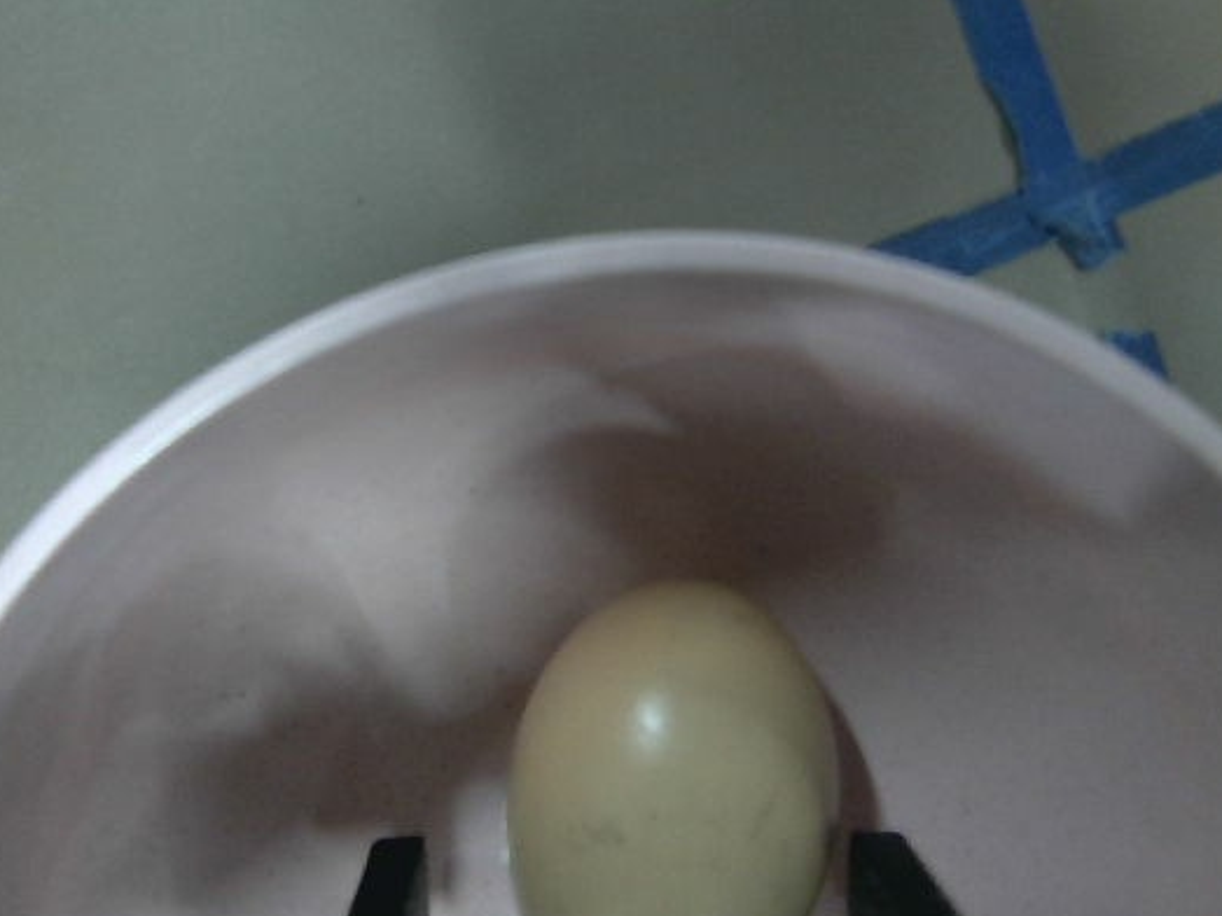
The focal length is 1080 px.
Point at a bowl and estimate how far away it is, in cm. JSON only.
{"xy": [255, 653], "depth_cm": 14.8}
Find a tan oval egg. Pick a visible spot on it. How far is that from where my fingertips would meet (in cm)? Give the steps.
Where the fingertips would meet: pixel (634, 895), depth ≈ 16.0 cm
Tan oval egg: pixel (671, 788), depth ≈ 13.2 cm
Forward = object depth - fingertip depth = 13.2 - 16.0 = -2.8 cm
Right of the fingertips ≈ 0.2 cm
Down from the fingertips ≈ -2.3 cm
Distance = √(forward² + right² + down²) = √((-2.8)² + 0.2² + (-2.3)²) = 3.6 cm
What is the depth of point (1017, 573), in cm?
14.6
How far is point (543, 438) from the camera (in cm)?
14.5
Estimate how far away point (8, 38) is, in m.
0.154
